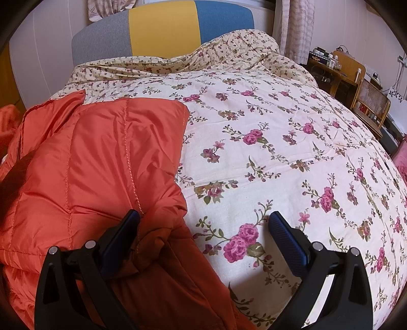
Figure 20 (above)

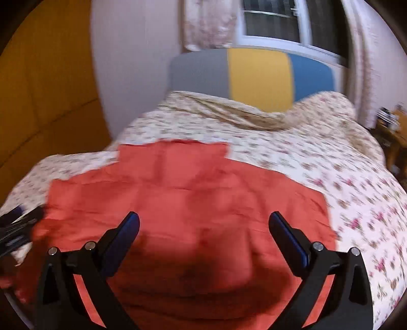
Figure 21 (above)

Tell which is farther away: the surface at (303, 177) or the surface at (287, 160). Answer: the surface at (287, 160)
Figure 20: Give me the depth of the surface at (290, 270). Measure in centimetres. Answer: roughly 8.2 cm
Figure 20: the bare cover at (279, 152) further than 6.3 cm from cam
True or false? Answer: true
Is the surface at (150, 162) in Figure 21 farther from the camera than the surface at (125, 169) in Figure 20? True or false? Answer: true
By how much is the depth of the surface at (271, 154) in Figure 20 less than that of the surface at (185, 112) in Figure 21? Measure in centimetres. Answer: 71.7 cm
